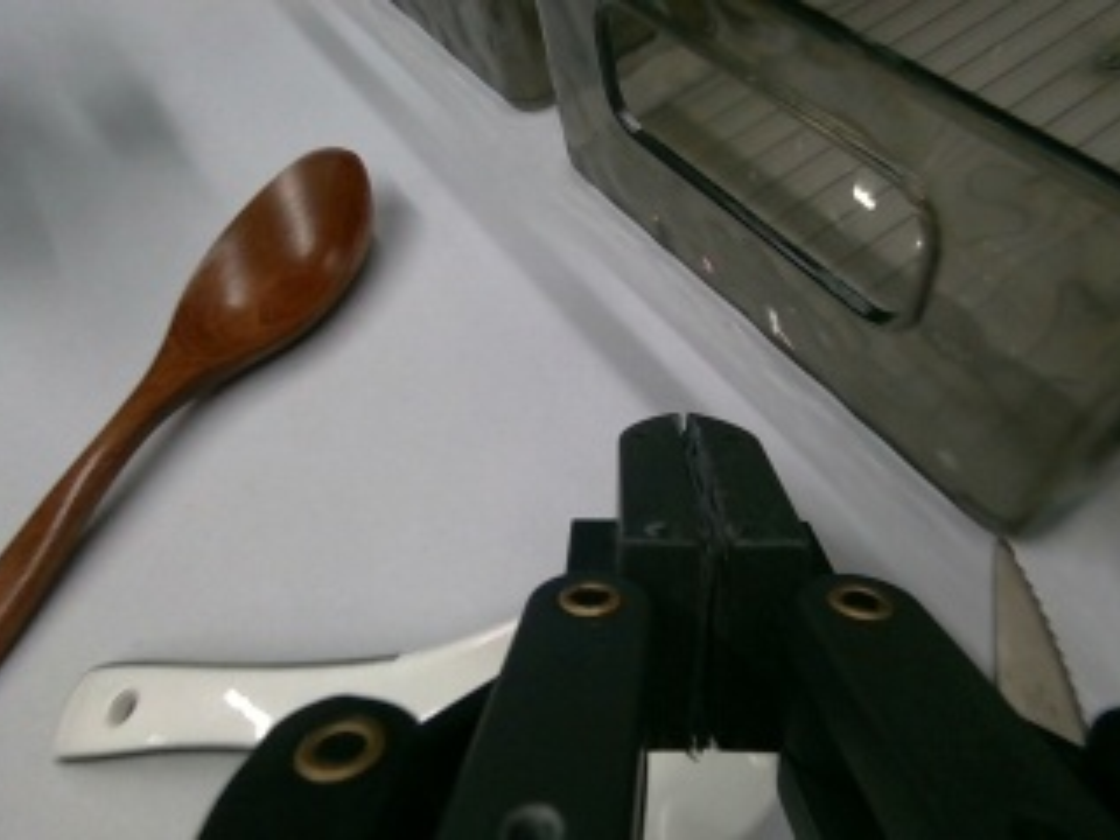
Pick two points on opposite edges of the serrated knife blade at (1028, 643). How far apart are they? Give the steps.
Actual span: about 1.0 cm
Edges: (994, 655), (1051, 637)
Span in pixels = sqrt((1051 - 994)^2 + (655 - 637)^2) = 60 px
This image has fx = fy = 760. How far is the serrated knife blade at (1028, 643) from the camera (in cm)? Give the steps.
Distance = focal length * actual span / span in pixels = 760 * 1.0 / 60 = 12.7 cm
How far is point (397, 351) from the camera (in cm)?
18.2
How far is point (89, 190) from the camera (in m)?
0.235
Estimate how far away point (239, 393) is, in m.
0.182
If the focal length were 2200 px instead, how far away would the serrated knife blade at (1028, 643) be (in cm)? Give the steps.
Distance = focal length * actual span / span in pixels = 2200 * 1.0 / 60 = 36.7 cm
